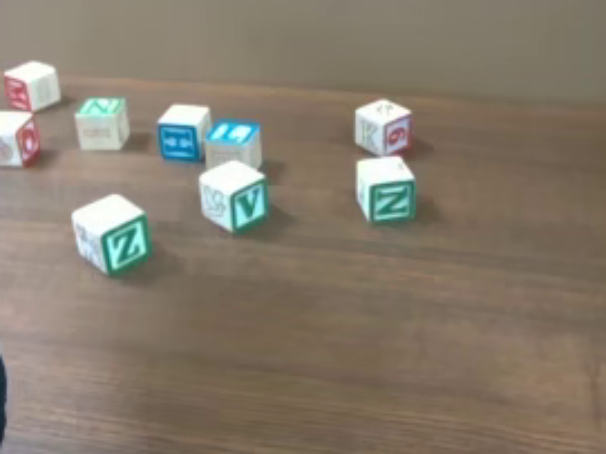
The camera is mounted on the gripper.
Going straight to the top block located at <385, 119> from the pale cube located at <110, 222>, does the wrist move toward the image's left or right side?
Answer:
right
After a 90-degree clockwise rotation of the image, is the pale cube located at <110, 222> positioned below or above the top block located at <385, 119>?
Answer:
above
